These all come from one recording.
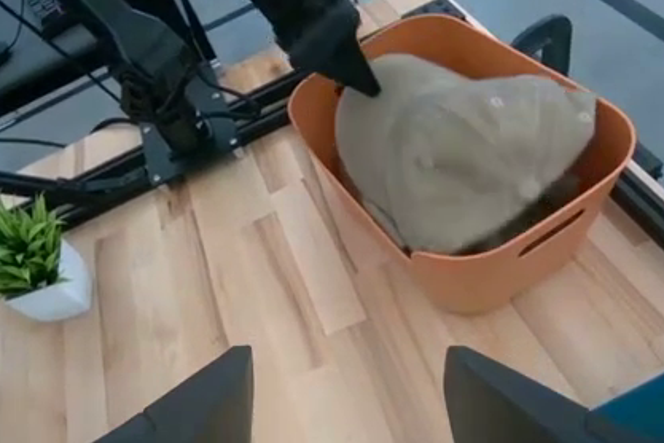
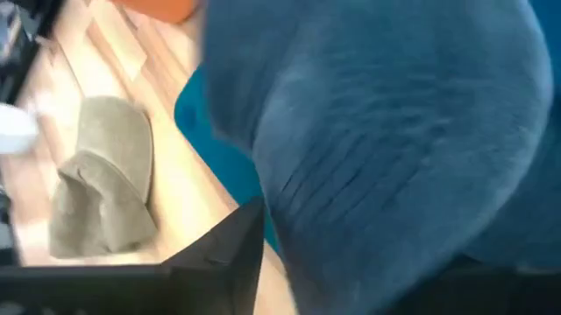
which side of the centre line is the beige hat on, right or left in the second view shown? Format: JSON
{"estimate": "left"}
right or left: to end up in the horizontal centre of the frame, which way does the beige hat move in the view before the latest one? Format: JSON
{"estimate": "left"}
